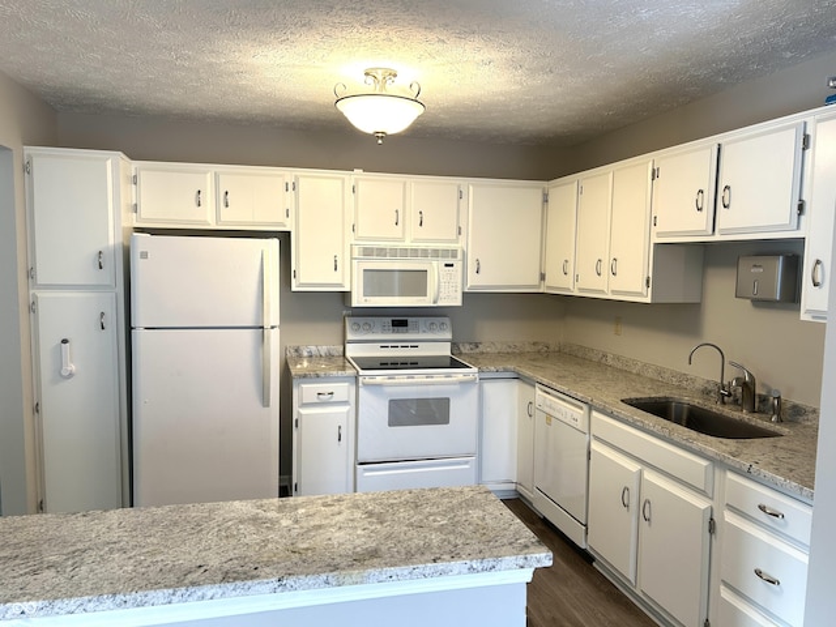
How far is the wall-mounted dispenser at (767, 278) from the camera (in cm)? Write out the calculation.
Edges: (736, 278), (798, 278)
True span: about 27.1 cm
Apparent span = 798 - 736 = 62 px
Focal length: about 580 px
Distance = focal length * true span / apparent span = 580 * 27.1 / 62 = 253.5 cm
